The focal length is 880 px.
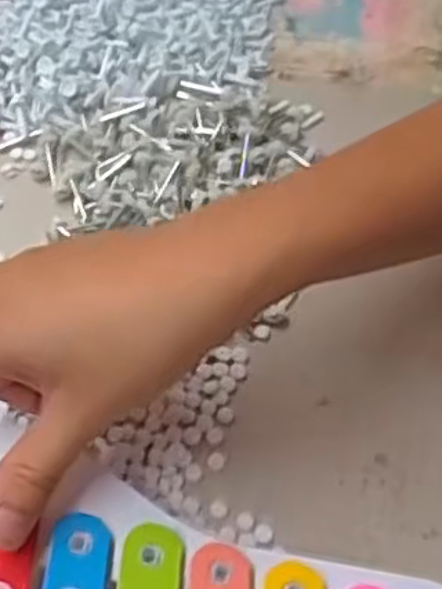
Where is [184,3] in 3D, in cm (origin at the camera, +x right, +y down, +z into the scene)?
(-2.2, -17.9, 52.5)

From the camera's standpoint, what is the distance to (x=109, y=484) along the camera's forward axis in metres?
0.371

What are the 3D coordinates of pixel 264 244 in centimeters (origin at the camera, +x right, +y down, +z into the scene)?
(1.5, -1.9, 32.3)

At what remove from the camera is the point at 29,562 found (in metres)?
0.354

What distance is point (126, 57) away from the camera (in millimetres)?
505

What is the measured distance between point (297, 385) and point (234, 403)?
0.032 metres

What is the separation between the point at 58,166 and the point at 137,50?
0.091 metres

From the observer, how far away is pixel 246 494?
0.407m

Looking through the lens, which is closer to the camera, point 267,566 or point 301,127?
point 267,566

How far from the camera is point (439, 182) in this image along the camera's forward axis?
340 mm

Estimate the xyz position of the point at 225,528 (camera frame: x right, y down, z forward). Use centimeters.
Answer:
(0.1, 9.9, 39.7)

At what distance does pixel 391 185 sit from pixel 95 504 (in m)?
0.172

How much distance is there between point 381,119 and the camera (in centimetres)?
51.1

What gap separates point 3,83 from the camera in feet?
1.606

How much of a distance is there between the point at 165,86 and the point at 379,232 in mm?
210

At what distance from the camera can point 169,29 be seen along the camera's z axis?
51.7 centimetres

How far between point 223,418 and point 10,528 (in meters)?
0.119

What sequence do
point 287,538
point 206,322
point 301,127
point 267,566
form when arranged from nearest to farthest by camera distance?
point 206,322 < point 267,566 < point 287,538 < point 301,127

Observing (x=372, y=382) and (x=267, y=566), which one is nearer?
(x=267, y=566)

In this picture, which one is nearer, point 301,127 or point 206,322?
point 206,322

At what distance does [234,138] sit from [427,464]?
0.197m

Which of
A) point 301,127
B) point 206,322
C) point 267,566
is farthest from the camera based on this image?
point 301,127

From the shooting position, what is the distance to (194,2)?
0.524 metres
